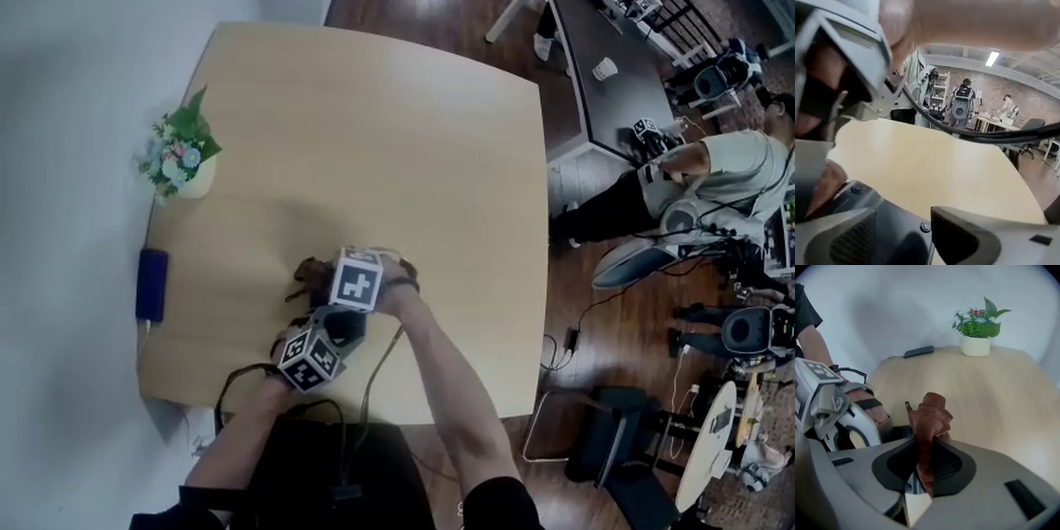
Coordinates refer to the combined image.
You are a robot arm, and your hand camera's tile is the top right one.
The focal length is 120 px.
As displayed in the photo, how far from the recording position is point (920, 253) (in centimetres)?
6.3

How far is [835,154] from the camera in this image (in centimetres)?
22.1

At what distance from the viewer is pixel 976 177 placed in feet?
0.916

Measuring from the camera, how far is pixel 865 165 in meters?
0.217

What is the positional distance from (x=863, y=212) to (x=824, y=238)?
3.2cm

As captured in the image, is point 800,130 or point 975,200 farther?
point 975,200

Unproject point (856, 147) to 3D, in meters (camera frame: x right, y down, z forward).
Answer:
(-0.182, 0.037, 0.277)

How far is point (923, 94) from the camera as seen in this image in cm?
132.8

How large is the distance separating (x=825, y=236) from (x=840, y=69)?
9.1cm

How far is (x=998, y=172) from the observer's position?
1.078ft

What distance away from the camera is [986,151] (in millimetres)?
479

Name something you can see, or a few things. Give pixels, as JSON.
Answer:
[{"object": "dark calculator", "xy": [889, 256]}]

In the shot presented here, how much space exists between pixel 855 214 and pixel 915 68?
1272 millimetres

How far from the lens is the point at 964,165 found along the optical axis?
0.323 m

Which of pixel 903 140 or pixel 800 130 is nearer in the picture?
pixel 800 130

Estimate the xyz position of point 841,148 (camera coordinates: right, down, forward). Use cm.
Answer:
(-21.3, 3.6, 25.1)

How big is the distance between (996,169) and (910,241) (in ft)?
1.156

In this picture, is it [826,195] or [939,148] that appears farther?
[939,148]
